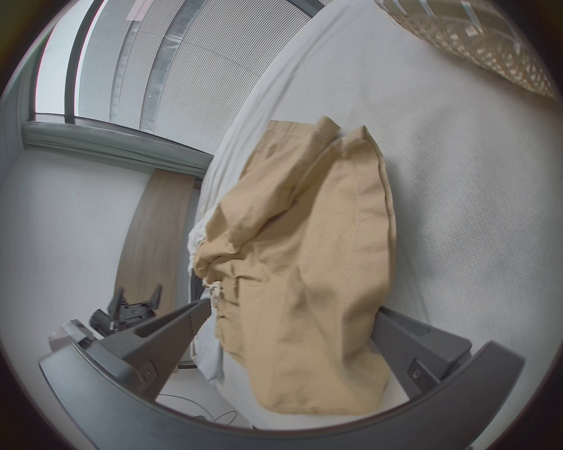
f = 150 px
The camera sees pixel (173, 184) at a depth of one hundred twelve centimetres.
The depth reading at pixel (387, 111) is eleven centimetres.
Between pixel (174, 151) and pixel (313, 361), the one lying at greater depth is pixel (174, 151).
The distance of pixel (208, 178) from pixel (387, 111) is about one hundred eleven centimetres.
